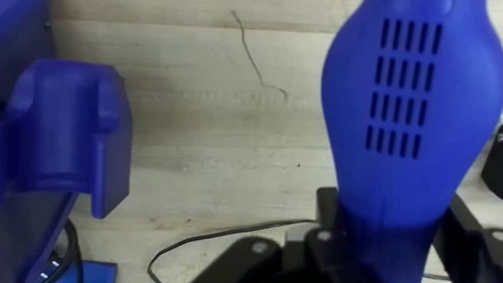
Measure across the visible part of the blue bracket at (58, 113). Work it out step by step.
Physical size ≈ 6.0 cm
Edge pixels: (52, 190), (63, 60)
Apparent size = √((63 − 52)² + (190 − 60)²) = 130 px
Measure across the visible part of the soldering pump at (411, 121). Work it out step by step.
Physical size ≈ 5.3 cm
Edge pixels: (321, 80), (480, 153)
Apparent size = √((480 − 321)² + (153 − 80)²) = 175 px
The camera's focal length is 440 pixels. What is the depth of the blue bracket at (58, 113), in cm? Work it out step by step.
Depth = focal length × physical size ÷ apparent size = 440 × 6.0 ÷ 130 = 20.3 cm
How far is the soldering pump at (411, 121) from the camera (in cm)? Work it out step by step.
Depth = focal length × physical size ÷ apparent size = 440 × 5.3 ÷ 175 = 13.3 cm
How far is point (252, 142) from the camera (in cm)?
33.0
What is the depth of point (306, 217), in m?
0.382
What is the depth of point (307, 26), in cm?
27.7
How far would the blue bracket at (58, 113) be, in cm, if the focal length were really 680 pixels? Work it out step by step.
Depth = focal length × physical size ÷ apparent size = 680 × 6.0 ÷ 130 = 31.4 cm
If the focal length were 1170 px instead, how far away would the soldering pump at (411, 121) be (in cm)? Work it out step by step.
Depth = focal length × physical size ÷ apparent size = 1170 × 5.3 ÷ 175 = 35.4 cm
